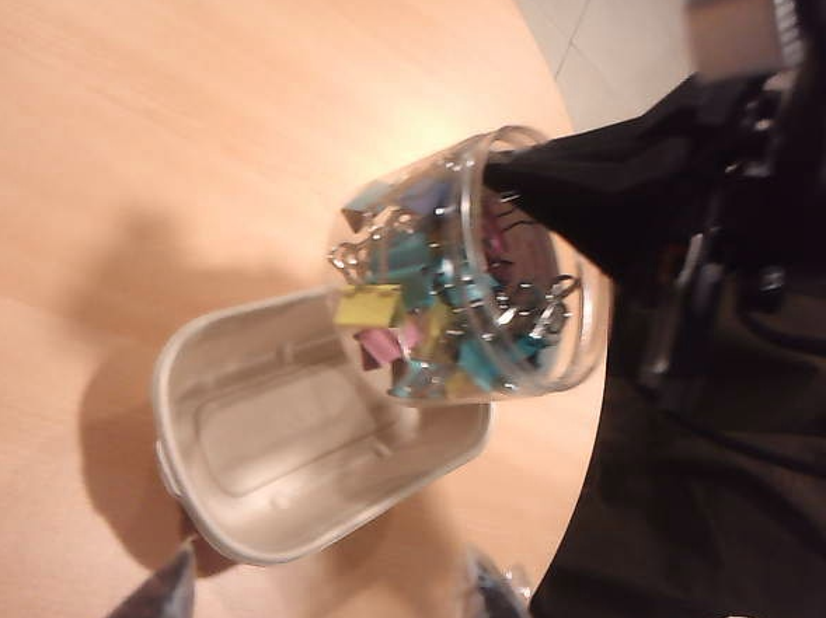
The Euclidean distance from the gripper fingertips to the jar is 5 in.
